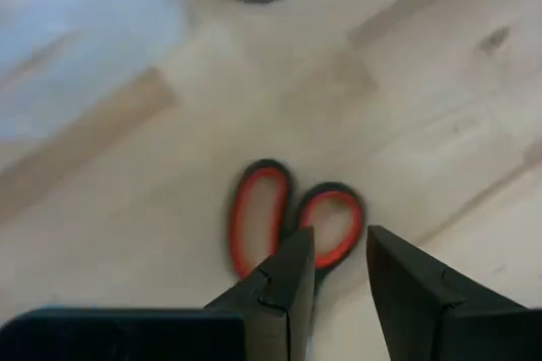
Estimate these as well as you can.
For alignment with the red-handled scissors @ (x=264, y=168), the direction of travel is left.
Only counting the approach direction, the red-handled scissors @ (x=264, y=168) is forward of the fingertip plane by 73 mm.
